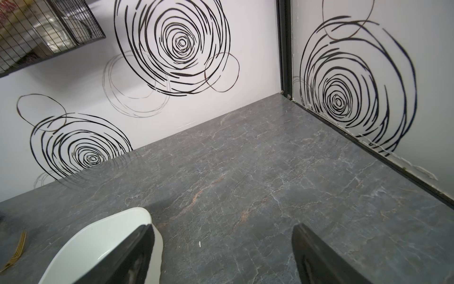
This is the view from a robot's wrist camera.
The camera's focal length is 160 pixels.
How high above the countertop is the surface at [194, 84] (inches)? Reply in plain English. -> It's 4.6 in up.
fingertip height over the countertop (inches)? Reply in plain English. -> The tips are 6.6 in up.
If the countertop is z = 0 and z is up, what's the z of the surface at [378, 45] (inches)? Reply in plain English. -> It's 5.7 in up.
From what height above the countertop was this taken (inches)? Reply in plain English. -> The camera is at 10.3 in.
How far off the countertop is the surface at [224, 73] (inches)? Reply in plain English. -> It's 4.5 in up.
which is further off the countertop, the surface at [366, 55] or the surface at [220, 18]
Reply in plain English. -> The surface at [220, 18] is higher.
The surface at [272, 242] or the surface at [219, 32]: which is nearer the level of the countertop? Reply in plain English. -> The surface at [272, 242] is lower.
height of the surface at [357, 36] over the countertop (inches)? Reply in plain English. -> It's 6.1 in up.
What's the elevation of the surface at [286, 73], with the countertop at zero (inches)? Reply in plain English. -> Its height is 1.8 in.
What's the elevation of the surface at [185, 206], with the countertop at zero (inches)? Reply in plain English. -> Its height is 0.0 in.
